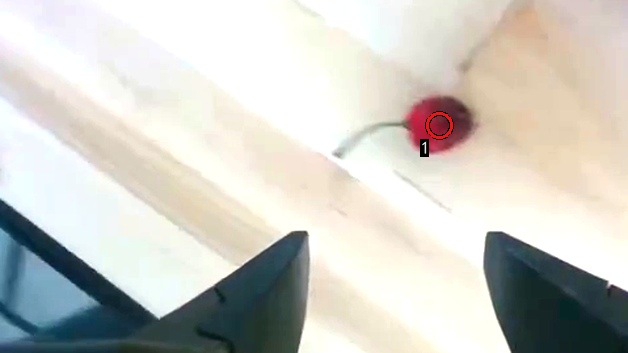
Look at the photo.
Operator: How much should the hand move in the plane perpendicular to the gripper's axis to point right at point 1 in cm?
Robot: Right by 1.3 centimetres and up by 2.2 centimetres
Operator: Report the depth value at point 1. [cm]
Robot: 14.2 centimetres
